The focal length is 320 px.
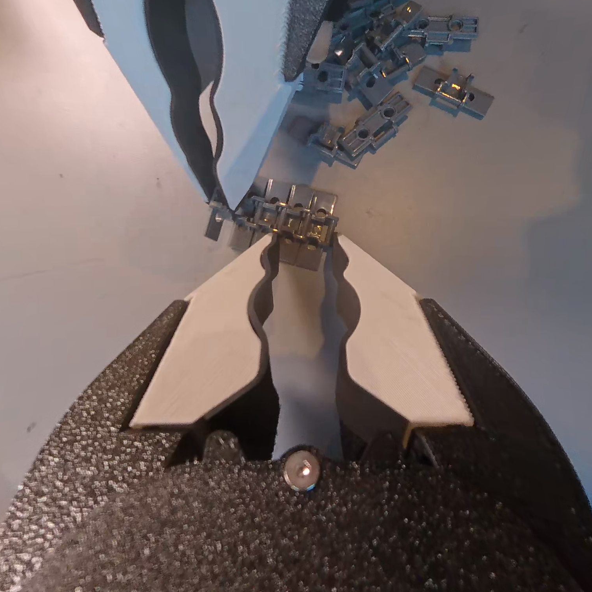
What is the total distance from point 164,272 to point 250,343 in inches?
3.97

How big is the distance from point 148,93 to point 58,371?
0.142m

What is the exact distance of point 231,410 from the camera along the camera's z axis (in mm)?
69

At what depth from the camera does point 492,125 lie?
0.476ft

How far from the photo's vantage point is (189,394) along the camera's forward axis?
0.234ft

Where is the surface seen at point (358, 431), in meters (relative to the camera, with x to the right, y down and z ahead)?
(0.015, 0.032, 0.079)

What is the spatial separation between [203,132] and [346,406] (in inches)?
4.49

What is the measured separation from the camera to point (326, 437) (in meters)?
0.154

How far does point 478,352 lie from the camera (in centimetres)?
7.8

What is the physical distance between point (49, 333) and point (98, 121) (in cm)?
11.4

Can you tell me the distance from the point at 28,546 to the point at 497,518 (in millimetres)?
70

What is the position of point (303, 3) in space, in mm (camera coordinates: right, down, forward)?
(2, -73, 73)

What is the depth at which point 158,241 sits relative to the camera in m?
0.164

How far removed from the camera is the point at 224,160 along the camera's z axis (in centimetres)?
11.5

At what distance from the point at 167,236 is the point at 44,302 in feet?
0.236

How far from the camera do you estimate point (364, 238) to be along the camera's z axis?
6.01 inches

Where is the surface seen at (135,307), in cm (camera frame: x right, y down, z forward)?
(-8.1, 0.5, 16.5)

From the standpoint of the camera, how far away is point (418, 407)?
0.220ft
